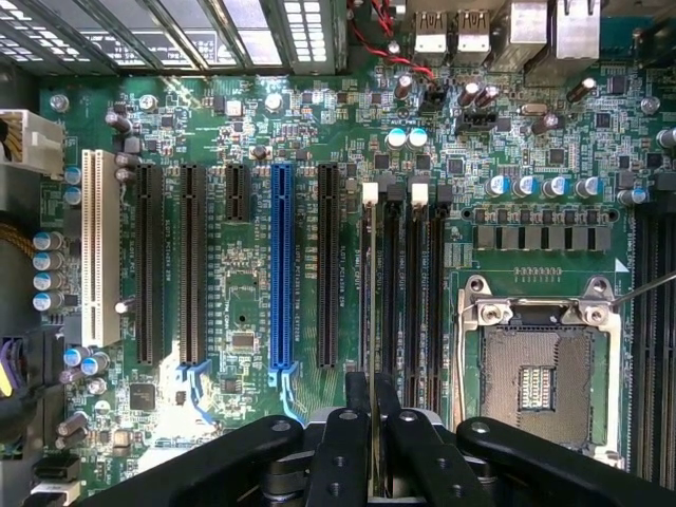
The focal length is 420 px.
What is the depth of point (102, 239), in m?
0.179
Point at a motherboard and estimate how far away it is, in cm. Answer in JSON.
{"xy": [276, 237], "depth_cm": 18.5}
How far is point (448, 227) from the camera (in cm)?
18.9
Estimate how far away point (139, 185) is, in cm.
18.4
